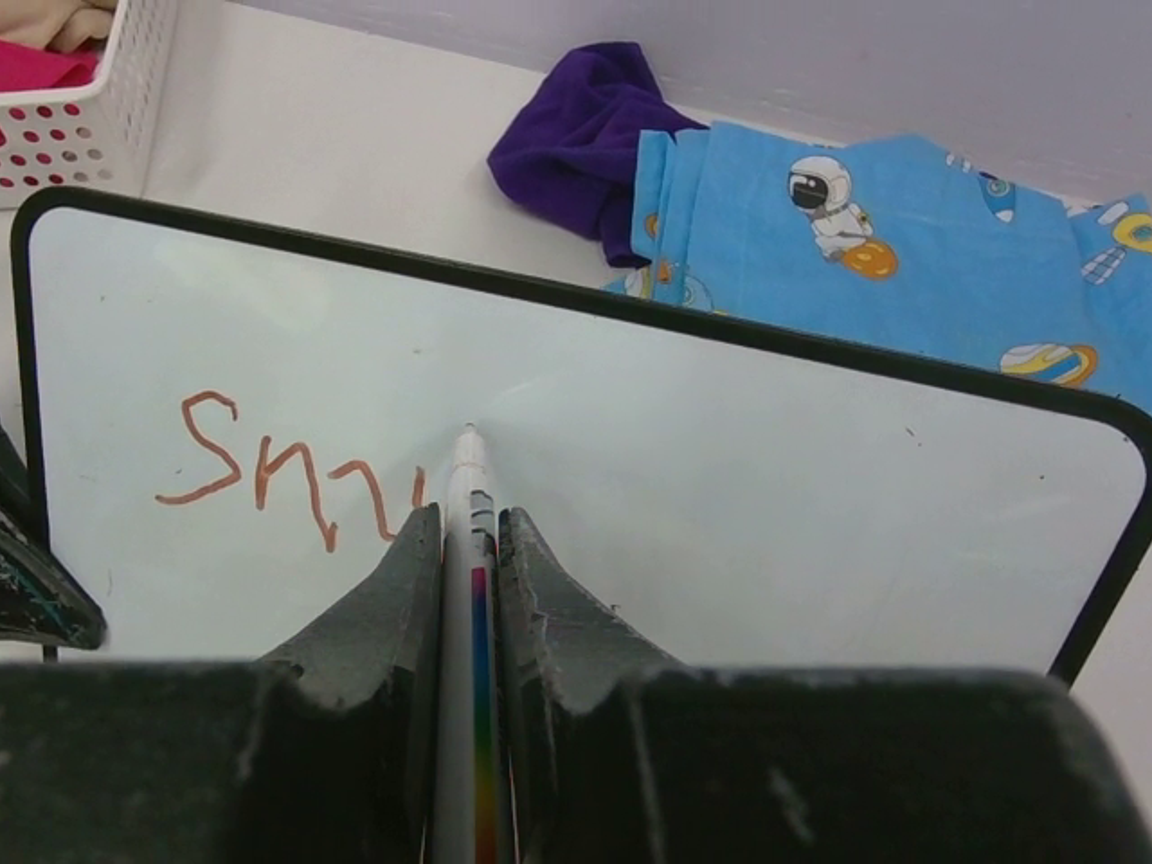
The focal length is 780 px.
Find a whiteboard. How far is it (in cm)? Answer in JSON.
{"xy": [819, 503], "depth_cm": 17.3}
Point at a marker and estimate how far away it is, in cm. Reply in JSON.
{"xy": [470, 827], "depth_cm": 8.7}
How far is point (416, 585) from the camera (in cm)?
10.2
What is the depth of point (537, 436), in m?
0.190
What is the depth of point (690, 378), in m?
0.176
